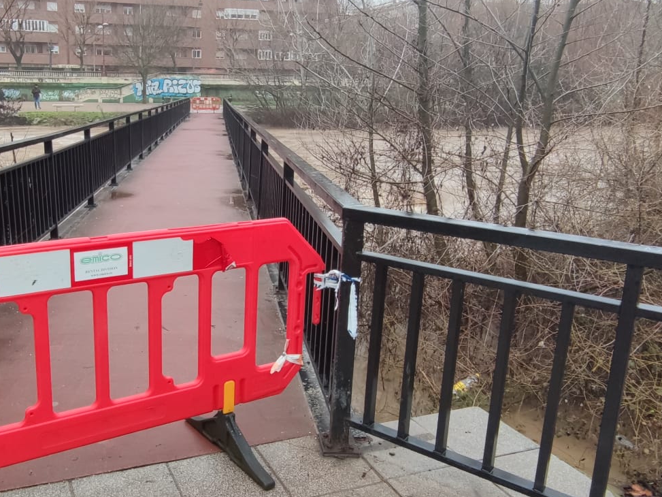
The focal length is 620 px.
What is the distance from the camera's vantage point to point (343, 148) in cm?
841

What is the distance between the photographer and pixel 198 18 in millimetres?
72217

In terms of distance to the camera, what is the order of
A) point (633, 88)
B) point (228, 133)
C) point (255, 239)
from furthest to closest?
1. point (228, 133)
2. point (633, 88)
3. point (255, 239)

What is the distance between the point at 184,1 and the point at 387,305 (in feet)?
243

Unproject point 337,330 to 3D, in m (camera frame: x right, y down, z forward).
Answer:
(0.01, 0.37, 2.87)

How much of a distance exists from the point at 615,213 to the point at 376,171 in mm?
2397

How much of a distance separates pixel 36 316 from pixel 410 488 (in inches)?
67.5

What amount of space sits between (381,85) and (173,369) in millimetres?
4614

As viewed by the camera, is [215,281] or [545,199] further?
[545,199]

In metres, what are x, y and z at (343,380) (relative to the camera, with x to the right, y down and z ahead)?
(0.04, 0.59, 2.89)

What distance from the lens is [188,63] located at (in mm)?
72648

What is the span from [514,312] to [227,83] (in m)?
63.1

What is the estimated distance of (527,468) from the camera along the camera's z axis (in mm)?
3158

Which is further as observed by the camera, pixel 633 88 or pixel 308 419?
pixel 633 88

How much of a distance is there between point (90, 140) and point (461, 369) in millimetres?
5565

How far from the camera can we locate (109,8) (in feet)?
220

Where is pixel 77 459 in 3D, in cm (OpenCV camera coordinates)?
(-114, 96, 266)

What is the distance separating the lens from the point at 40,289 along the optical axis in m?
2.04

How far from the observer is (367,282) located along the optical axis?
21.0ft

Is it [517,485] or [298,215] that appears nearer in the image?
[517,485]

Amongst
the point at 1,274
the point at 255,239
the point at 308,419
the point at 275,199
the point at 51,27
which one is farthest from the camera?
the point at 51,27

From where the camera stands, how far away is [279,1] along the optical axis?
8187mm

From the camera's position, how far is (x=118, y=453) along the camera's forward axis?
2749mm
